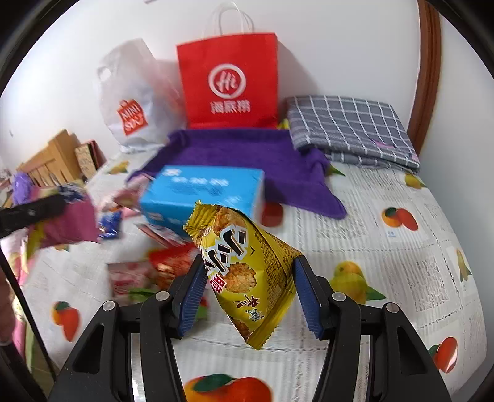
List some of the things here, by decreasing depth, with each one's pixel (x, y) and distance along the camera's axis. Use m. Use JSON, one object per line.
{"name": "gray plaid folded cloth", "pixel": [363, 132], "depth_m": 0.375}
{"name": "white plastic bag", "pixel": [139, 105], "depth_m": 0.363}
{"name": "red paper bag", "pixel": [231, 81], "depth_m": 0.349}
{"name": "purple towel", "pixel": [293, 178], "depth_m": 0.319}
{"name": "small blue snack packet", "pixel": [109, 224], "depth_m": 0.249}
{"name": "blue box", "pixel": [169, 201], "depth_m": 0.213}
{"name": "red snack packet", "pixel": [169, 263], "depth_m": 0.176}

